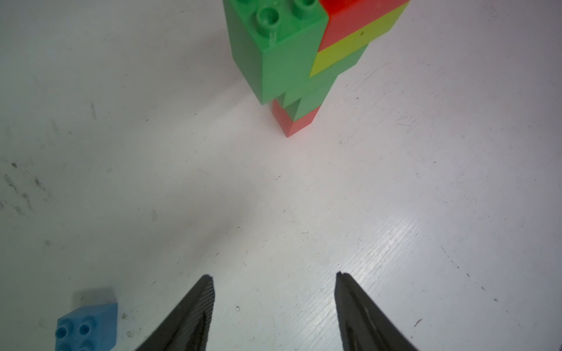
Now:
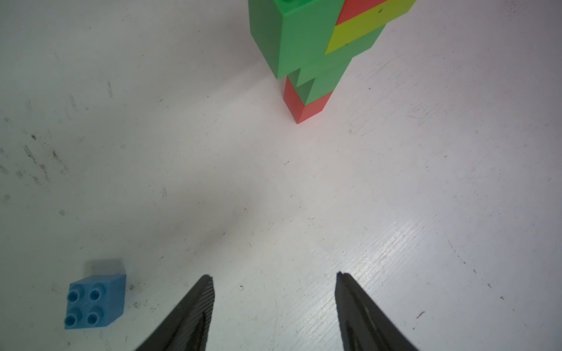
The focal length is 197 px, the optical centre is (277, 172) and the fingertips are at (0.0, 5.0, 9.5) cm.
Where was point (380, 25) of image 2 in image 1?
[363, 45]
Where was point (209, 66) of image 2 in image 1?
[195, 84]
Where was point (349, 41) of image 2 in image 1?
[333, 62]
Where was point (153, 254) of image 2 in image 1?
[145, 279]
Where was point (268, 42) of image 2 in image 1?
[251, 73]
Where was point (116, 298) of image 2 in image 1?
[108, 330]
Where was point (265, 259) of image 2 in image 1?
[260, 278]
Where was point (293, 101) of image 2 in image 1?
[281, 117]
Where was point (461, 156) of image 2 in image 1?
[449, 161]
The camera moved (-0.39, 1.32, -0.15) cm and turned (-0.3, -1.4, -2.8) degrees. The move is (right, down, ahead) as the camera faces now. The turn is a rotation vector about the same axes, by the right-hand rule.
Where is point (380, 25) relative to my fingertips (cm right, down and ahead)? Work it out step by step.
In image 1: (363, 45)
Lens distortion: small
Corrected for the turn = (363, 45) rotated by (0.3, 1.4, 2.8) degrees = (375, 47)
Shift in y = 47 - 25 = 22 px
Pixels from centre = 47 - 172 = -125 px
Depth = (focal length * move down - pixels from centre * move ahead) / shift = (197 * 1.32 - (-125) * (-0.15)) / 22 = (260.04 - 18.75) / 22 = 241.29 / 22 = 11.0 cm
Right of the camera: about 5.7 cm
Down from the camera: about -7.7 cm
Offset = (right, down, depth) - fingertips = (5.7, -7.7, 11.0) - (0.0, 5.0, 9.5) = (5.7, -12.7, 1.5) cm
If I closed now, would that point be between the fingertips? no
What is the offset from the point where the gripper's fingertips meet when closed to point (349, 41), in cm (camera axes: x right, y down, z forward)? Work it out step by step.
In image 1: (333, 62)
Lens distortion: small
Corrected for the turn = (333, 62) rotated by (0.3, 1.4, 2.8) degrees = (344, 63)
Shift in y = 63 - 41 = 22 px
Pixels from centre = 63 - 172 = -109 px
Depth = (focal length * move down - pixels from centre * move ahead) / shift = (197 * 1.32 - (-109) * (-0.15)) / 22 = (260.04 - 16.35) / 22 = 243.69 / 22 = 11.1 cm
Right of the camera: about 4.0 cm
Down from the camera: about -7.0 cm
Offset = (right, down, depth) - fingertips = (4.0, -7.0, 11.1) - (0.0, 5.0, 9.5) = (4.0, -12.0, 1.6) cm
If I closed now, would that point be between the fingertips? no
